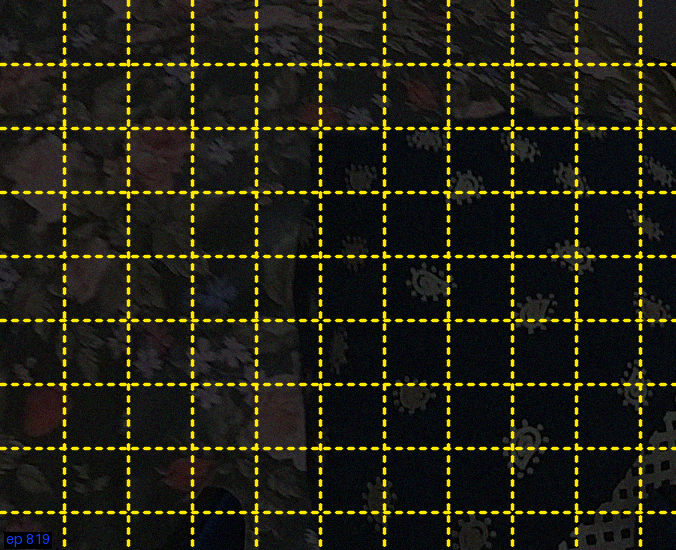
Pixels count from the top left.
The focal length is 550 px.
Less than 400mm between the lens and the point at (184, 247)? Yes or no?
yes
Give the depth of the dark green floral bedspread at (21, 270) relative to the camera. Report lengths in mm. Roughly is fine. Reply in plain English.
Looks like 268mm.
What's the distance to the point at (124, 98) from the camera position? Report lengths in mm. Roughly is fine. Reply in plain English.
It's roughly 293mm from the lens.
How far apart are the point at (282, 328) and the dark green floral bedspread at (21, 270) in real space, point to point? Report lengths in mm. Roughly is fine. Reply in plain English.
My estimate is 159mm.
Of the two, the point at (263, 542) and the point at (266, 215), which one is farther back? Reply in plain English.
The point at (266, 215), by depth.
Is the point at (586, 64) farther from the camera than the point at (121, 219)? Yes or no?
yes
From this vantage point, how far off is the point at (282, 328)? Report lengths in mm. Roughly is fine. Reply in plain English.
234mm, roughly.
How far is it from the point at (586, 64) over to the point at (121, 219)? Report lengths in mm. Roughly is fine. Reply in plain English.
Just about 381mm.
